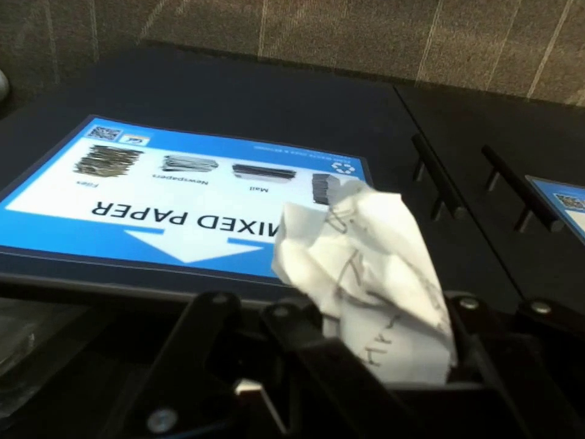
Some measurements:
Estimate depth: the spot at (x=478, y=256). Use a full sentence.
The distance between the lens and the spot at (x=478, y=256) is 350 millimetres.
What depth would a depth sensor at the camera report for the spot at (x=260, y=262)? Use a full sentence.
Looking through the camera, the spot at (x=260, y=262) is about 305 millimetres away.
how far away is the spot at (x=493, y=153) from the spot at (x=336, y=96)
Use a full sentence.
The distance separating the spot at (x=336, y=96) and the spot at (x=493, y=153) is roughly 264 millimetres.
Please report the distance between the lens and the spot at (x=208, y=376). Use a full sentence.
The distance from the camera to the spot at (x=208, y=376) is 98 millimetres.
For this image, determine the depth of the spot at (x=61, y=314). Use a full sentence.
The distance between the lens and the spot at (x=61, y=314) is 388 millimetres.
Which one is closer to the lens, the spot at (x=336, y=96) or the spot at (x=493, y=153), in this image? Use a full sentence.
Between the spot at (x=336, y=96) and the spot at (x=493, y=153), the one closer to the camera is the spot at (x=493, y=153).
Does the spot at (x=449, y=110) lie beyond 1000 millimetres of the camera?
No
